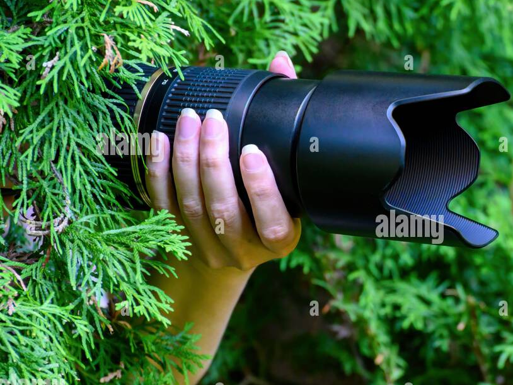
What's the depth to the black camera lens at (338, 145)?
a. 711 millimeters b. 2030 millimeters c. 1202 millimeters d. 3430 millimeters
a. 711 millimeters

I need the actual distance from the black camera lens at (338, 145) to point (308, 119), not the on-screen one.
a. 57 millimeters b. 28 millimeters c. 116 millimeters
b. 28 millimeters

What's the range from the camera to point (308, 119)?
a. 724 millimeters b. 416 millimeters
a. 724 millimeters

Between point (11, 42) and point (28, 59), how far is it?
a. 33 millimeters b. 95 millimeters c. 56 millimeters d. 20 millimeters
d. 20 millimeters

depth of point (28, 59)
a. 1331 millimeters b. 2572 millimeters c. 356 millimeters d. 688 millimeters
d. 688 millimeters

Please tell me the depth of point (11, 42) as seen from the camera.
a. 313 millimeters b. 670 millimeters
b. 670 millimeters

